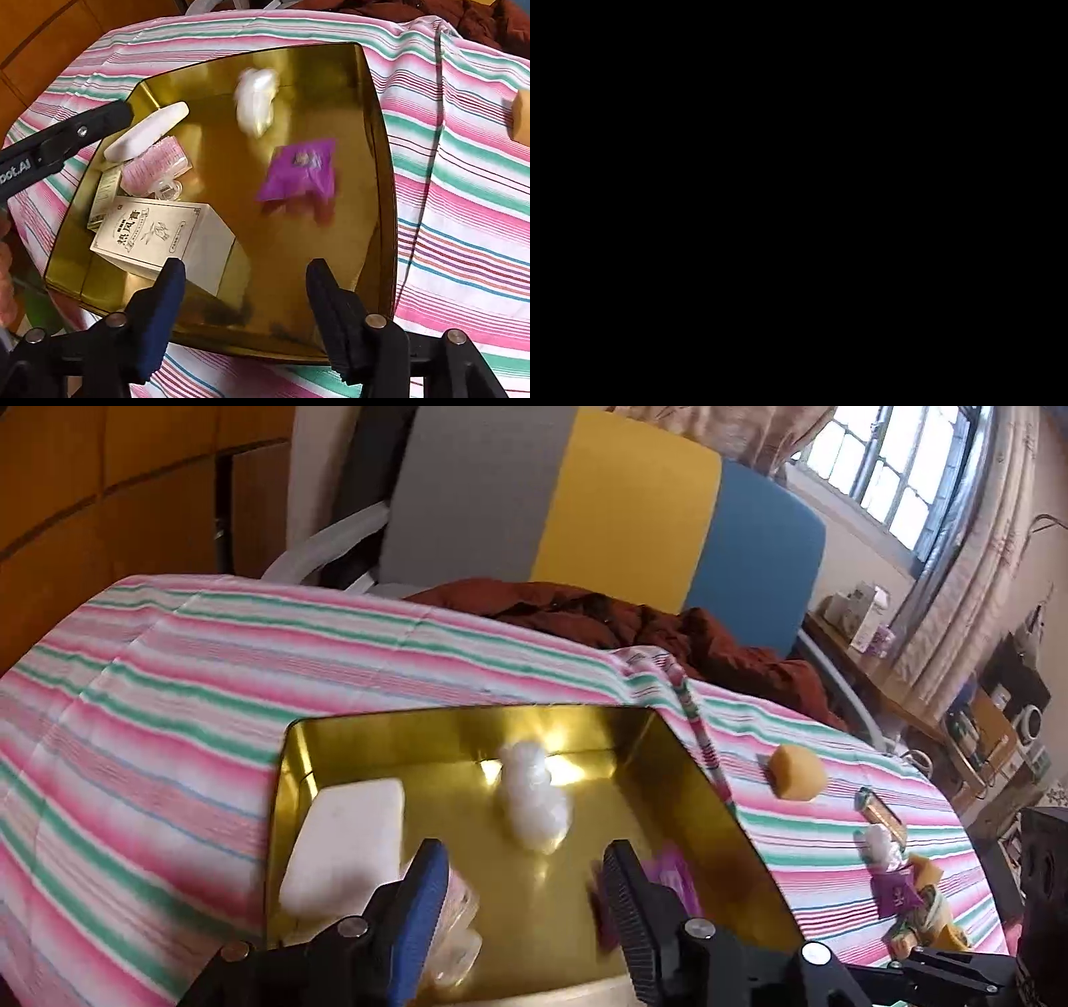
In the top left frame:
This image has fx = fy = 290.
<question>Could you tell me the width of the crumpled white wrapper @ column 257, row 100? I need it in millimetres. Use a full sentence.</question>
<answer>From the image, the width of the crumpled white wrapper @ column 257, row 100 is estimated at 39 mm.</answer>
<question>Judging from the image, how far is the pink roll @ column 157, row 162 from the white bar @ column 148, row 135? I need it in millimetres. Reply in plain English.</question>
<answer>Straight-line distance, the pink roll @ column 157, row 162 to the white bar @ column 148, row 135: 41 mm.</answer>
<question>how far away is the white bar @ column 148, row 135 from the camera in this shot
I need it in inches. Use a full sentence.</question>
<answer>Looking through the camera, the white bar @ column 148, row 135 is about 11.3 in away.</answer>
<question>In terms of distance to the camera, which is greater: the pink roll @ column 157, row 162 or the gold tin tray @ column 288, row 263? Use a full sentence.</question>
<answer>For the pink roll @ column 157, row 162 versus the gold tin tray @ column 288, row 263, the deeper object is the pink roll.</answer>
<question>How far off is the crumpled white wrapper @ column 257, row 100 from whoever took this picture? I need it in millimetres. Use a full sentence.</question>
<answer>Along the camera's viewing axis, the crumpled white wrapper @ column 257, row 100 is 265 mm out.</answer>
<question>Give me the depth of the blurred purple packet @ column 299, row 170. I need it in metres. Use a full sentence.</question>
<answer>The estimated depth of the blurred purple packet @ column 299, row 170 from the camera is 0.229 m.</answer>
